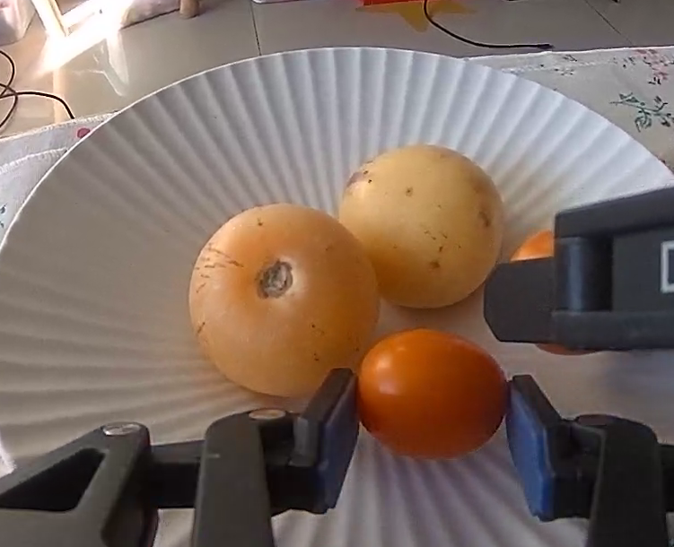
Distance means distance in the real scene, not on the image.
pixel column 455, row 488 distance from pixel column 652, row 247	3.9 inches
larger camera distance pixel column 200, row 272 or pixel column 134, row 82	pixel column 134, row 82
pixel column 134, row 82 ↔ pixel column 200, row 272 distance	32.1 inches
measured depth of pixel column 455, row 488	6.0 inches
